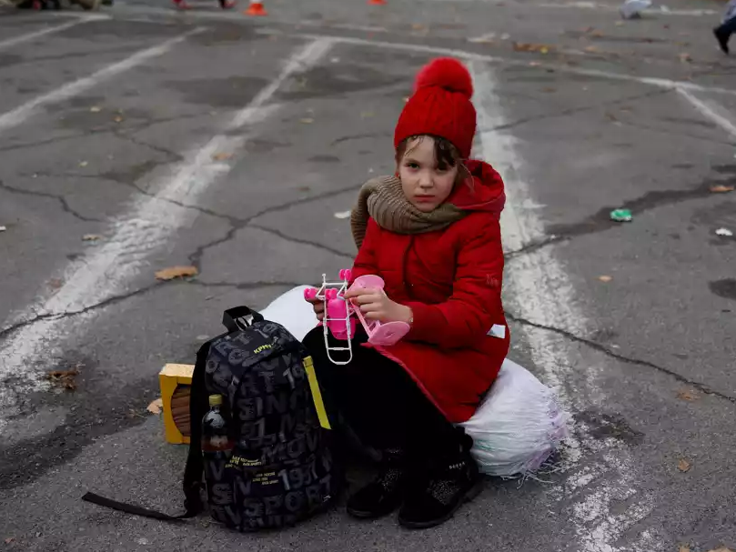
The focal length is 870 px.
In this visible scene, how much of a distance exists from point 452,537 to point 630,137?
524cm

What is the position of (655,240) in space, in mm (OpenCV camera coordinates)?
(1644, -203, 4942)

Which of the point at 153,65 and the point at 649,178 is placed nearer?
the point at 649,178

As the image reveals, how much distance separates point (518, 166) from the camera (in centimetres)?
638

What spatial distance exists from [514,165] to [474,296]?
3955mm

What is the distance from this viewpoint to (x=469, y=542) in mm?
2544

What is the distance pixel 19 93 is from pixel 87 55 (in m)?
2.19

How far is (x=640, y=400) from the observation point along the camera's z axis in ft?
10.8

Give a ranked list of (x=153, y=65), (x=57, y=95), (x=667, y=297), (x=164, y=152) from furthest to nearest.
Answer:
(x=153, y=65) > (x=57, y=95) > (x=164, y=152) > (x=667, y=297)

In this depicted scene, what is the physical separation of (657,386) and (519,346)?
618mm

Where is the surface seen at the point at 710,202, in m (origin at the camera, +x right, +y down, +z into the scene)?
(2.20, -0.47, 5.53)

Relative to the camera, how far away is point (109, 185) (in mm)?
5990

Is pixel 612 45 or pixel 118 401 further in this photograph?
pixel 612 45

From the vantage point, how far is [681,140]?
274 inches

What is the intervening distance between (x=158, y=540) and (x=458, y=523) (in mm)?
894

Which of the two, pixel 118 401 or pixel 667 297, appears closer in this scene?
pixel 118 401

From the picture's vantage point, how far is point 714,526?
101 inches

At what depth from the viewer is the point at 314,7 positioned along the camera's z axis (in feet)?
54.0

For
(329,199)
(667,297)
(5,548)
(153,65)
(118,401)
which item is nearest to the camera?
(5,548)

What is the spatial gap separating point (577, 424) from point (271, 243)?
2.38 meters

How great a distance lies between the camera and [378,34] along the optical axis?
1291 centimetres

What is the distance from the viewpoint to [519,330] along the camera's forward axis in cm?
390

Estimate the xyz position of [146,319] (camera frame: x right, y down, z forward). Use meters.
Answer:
(-1.02, 0.20, 4.06)
